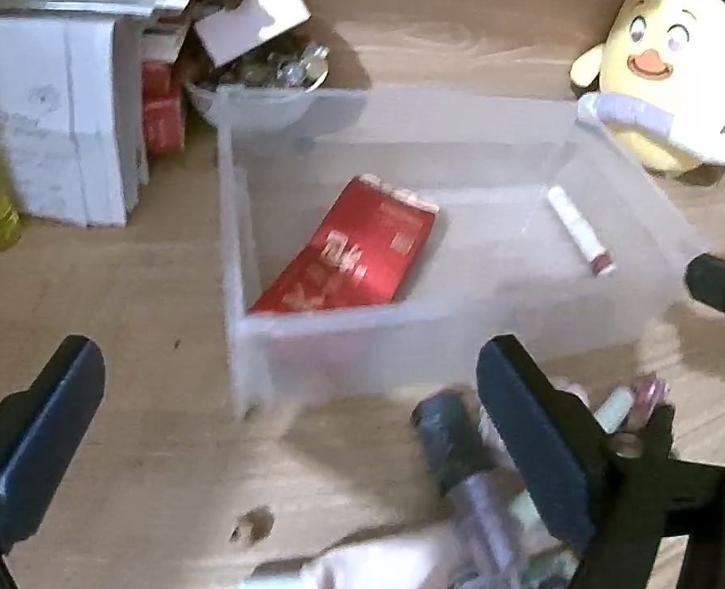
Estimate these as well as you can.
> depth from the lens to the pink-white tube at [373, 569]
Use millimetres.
176 mm.
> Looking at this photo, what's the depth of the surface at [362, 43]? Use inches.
15.2 in.
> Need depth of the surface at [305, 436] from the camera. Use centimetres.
22.2 cm.
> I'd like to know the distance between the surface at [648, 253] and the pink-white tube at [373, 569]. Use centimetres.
24.0 cm.
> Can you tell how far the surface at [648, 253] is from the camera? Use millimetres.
280 mm.
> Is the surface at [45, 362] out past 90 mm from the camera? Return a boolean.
True
